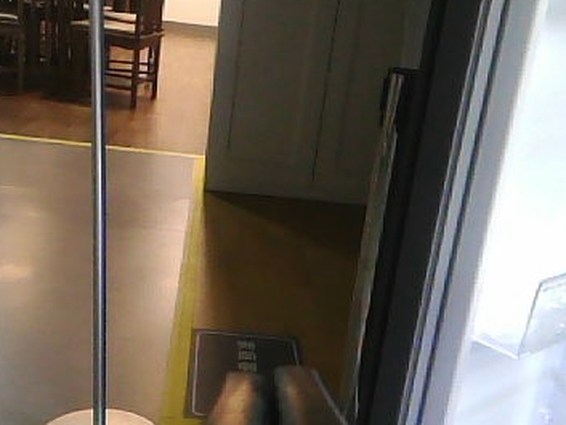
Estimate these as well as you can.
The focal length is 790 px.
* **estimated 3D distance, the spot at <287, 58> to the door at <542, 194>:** 2.81 m
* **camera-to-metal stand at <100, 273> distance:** 1.48 m
